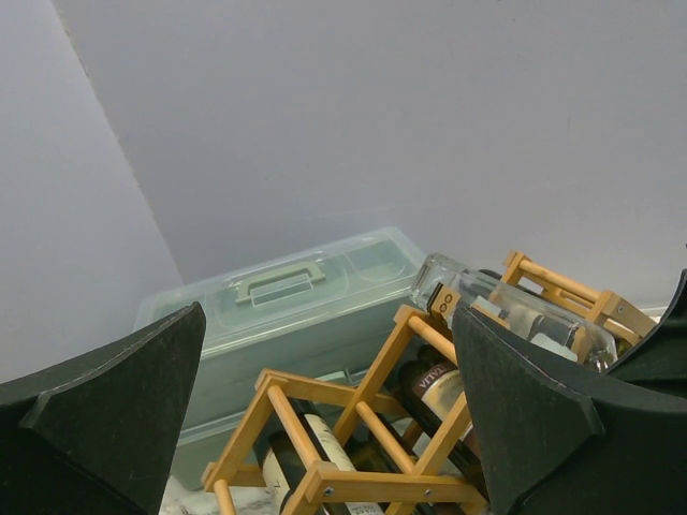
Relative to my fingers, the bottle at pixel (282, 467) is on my left.
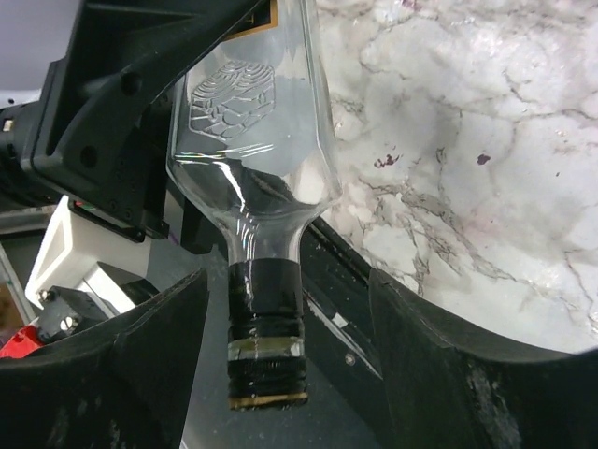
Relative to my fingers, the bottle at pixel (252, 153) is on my left.
